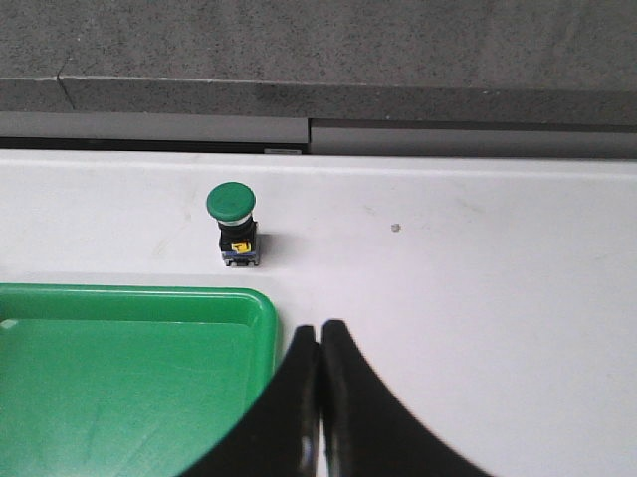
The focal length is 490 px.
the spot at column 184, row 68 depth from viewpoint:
45.9 cm.
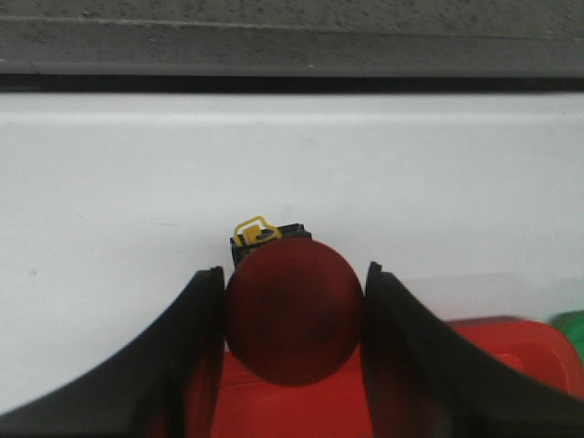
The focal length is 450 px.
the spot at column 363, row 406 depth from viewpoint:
29.5 cm.
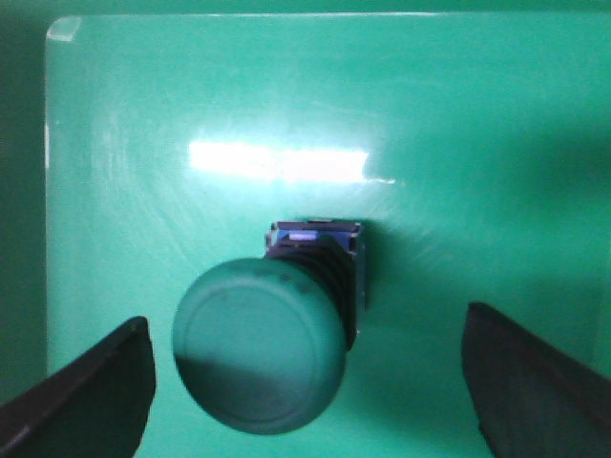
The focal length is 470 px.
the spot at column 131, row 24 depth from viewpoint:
18.8 cm.
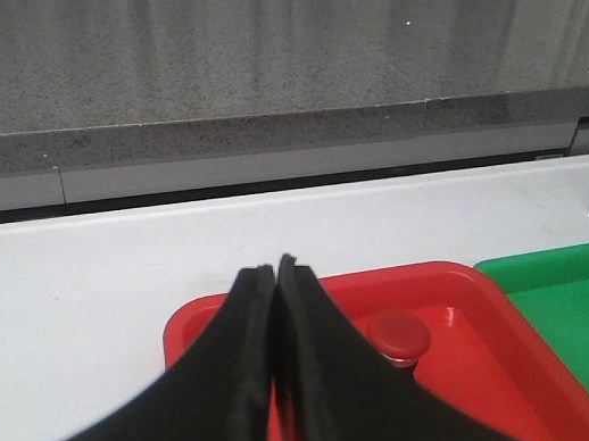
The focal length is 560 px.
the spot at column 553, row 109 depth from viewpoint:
63.0 cm.
